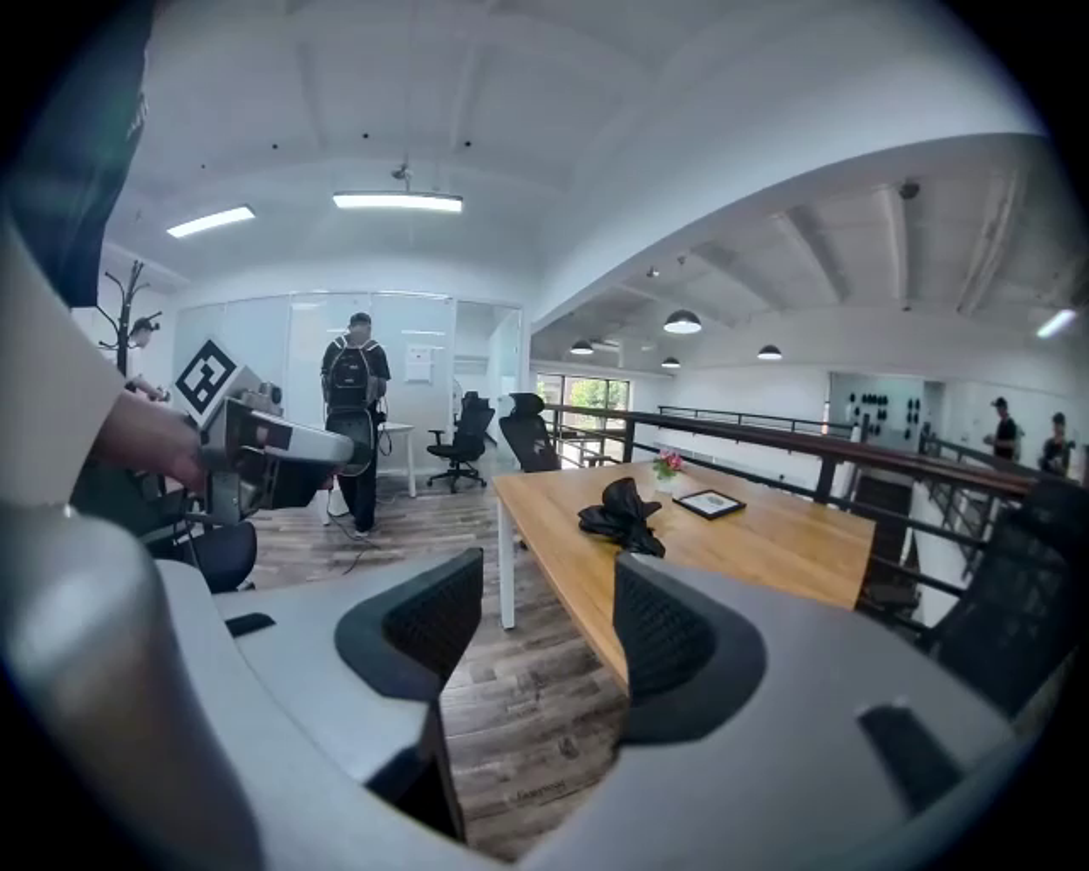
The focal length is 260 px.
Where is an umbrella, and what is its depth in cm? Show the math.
Position in the image: (621, 518)
Endpoints: (616, 544), (638, 494)
Apparent size = sqrt((638 - 616)^2 + (544 - 494)^2) = 55 px
True size: about 11.8 cm
Depth = focal length * true size / apparent size = 260 * 11.8 / 55 = 55.8 cm
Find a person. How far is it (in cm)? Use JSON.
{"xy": [359, 497], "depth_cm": 162.3}
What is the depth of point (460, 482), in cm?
298.2
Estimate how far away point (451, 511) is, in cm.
220.7
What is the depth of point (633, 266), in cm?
176.7
